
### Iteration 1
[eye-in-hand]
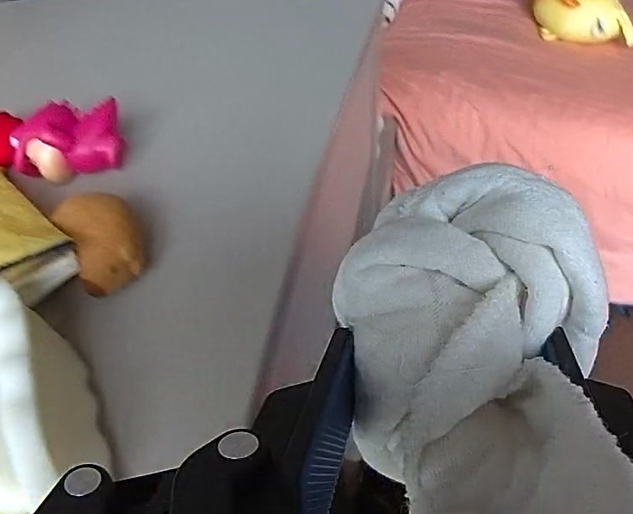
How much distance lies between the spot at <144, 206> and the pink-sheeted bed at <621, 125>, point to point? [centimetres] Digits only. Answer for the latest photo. 78.7
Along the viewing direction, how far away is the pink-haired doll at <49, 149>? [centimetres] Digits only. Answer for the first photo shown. 24.6

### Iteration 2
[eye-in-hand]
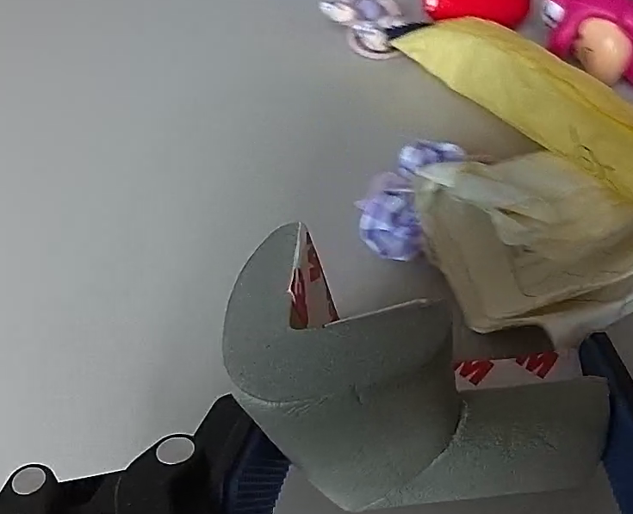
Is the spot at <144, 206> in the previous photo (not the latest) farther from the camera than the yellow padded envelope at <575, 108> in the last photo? Yes.
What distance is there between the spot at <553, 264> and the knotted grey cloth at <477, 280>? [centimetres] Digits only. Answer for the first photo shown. 1.6
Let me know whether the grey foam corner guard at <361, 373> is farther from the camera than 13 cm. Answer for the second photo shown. No.
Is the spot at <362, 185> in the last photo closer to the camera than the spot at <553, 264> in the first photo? No.
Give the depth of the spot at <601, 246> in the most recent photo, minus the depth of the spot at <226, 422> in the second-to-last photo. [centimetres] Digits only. -7.1
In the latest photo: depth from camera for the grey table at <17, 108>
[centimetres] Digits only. 21.7
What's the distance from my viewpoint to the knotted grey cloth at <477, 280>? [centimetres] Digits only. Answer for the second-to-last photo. 10.0
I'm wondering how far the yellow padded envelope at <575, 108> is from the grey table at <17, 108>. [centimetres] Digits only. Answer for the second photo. 23.4
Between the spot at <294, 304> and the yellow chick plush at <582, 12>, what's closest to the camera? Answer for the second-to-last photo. spot at <294, 304>
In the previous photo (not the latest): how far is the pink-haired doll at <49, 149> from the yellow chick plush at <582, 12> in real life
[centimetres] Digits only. 98.3
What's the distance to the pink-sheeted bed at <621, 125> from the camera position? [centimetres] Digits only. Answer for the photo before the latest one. 75.1
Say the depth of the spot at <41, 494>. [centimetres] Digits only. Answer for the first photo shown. 13.3
